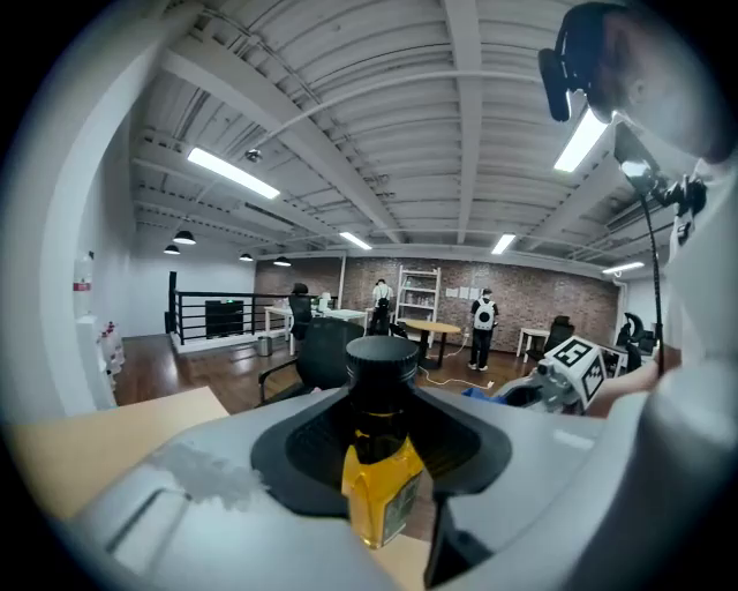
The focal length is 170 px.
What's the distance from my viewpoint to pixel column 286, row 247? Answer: 5.65 m
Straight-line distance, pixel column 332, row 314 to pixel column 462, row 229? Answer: 3.09 m
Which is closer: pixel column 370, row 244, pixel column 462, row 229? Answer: Pixel column 462, row 229
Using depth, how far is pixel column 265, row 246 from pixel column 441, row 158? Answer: 5.91 m
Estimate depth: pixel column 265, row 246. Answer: 5.43 m
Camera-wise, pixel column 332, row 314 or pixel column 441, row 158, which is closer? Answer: Pixel column 441, row 158
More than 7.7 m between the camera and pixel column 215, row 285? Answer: Nope
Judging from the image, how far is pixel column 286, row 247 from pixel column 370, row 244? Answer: 3.14 m
